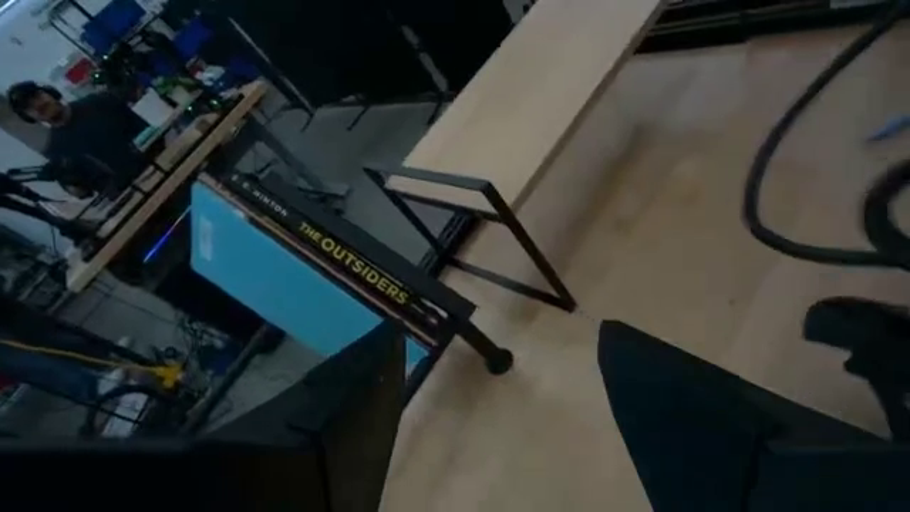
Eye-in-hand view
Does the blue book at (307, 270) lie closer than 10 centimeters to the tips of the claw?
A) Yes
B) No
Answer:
B) No
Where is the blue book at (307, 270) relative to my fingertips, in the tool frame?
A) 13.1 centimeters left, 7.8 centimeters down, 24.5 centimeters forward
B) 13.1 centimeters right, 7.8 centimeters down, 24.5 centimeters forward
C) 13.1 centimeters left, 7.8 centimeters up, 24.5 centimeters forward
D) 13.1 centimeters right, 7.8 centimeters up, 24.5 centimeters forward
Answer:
A) 13.1 centimeters left, 7.8 centimeters down, 24.5 centimeters forward
